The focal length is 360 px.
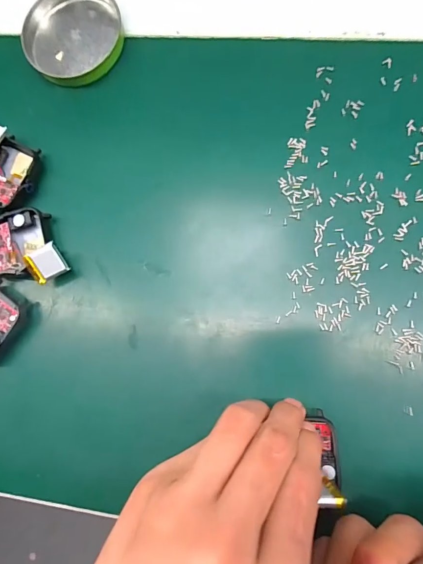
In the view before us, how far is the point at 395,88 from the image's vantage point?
22.2 centimetres

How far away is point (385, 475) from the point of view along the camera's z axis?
18.1cm

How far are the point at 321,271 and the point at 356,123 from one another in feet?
0.30

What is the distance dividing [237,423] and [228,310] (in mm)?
78

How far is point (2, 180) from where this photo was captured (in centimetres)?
23.8

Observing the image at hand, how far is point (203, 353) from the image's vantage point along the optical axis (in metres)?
0.21

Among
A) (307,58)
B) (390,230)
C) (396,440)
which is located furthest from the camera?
(307,58)

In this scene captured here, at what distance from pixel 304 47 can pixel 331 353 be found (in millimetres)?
189

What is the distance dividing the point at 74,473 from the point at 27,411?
0.05m

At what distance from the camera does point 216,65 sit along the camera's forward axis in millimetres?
248

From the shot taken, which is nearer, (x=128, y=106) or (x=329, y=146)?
(x=329, y=146)

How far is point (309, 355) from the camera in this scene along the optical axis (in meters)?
0.20

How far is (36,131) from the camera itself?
0.25 m

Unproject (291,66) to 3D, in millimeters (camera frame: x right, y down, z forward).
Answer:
(50, -132, 235)

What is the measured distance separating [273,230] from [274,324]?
5.6 centimetres

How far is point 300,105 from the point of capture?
0.23m

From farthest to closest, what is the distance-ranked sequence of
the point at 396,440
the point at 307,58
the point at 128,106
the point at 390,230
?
1. the point at 128,106
2. the point at 307,58
3. the point at 390,230
4. the point at 396,440

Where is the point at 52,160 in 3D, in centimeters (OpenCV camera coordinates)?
(-10.6, -8.0, 24.9)

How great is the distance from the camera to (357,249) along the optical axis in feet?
0.68

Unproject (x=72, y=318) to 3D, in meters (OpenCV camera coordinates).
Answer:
(-0.085, 0.023, 0.222)

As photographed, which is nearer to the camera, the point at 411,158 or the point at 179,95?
the point at 411,158

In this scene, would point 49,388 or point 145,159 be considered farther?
point 145,159

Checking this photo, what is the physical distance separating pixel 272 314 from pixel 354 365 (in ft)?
0.17
